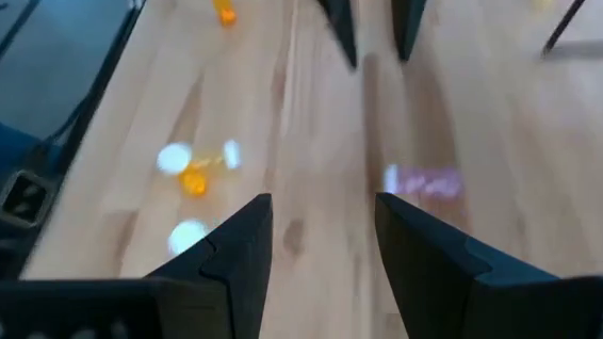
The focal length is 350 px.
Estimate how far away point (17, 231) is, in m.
0.311
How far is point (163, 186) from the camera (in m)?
0.345
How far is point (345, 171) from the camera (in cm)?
33.1
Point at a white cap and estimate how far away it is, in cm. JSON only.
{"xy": [175, 156], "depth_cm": 29.1}
